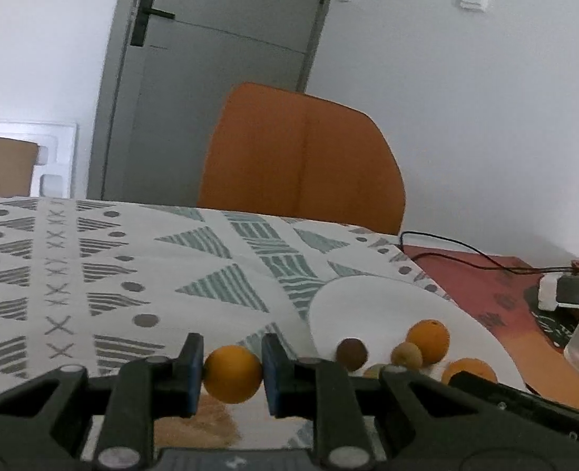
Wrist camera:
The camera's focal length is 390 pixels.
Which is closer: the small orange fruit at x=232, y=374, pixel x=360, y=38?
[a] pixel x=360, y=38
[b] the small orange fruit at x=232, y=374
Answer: b
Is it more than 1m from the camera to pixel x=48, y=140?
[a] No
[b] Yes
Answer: b
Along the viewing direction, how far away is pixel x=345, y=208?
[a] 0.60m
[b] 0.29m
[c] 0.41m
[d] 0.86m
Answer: d
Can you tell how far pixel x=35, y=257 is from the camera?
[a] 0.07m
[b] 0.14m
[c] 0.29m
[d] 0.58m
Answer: c
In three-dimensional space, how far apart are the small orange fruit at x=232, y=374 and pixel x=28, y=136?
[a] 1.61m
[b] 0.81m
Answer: a
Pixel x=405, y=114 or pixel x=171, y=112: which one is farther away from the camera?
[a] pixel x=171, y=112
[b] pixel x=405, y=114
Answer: a
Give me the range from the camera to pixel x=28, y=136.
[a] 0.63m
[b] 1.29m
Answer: b
